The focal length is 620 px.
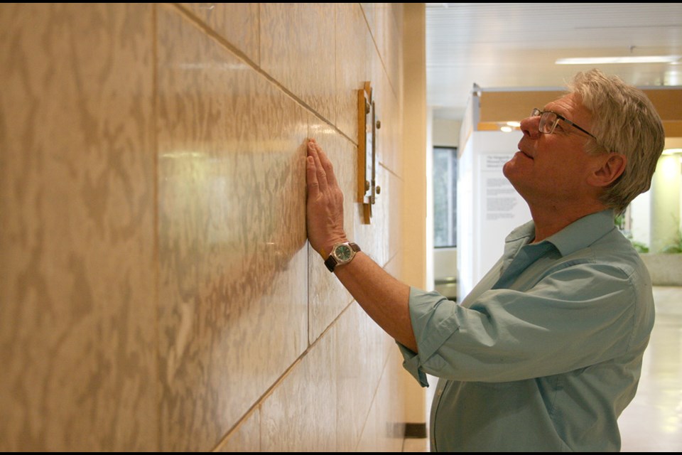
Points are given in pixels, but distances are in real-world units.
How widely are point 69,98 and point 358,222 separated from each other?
1754mm

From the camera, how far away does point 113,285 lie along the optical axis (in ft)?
1.84

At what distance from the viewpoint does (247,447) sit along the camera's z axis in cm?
92

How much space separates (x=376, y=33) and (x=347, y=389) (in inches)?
71.9

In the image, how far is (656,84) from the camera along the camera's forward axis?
10.7 meters

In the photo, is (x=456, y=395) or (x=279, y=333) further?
(x=456, y=395)

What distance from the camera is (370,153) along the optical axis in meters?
2.46

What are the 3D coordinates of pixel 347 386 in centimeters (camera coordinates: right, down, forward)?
(2, 52, 204)

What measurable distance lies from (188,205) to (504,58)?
926 centimetres

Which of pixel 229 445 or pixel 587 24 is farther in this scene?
pixel 587 24

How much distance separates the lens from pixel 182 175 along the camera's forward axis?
693 mm

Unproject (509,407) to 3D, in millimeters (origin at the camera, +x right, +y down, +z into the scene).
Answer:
(455, 487, 1691)

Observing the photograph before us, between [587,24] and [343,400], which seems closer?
[343,400]

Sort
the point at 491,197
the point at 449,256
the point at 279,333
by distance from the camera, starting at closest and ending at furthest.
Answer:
the point at 279,333 → the point at 491,197 → the point at 449,256

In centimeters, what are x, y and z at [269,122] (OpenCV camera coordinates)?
(-12, -18, 107)

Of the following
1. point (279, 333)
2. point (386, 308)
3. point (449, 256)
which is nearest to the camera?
point (279, 333)

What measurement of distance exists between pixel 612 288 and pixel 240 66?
3.49ft

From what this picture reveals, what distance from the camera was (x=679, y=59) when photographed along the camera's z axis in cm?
898

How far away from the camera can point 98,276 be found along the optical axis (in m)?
0.54

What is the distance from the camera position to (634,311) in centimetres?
155

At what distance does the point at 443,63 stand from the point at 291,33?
8996 millimetres

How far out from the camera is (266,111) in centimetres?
105

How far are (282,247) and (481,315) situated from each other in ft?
1.86
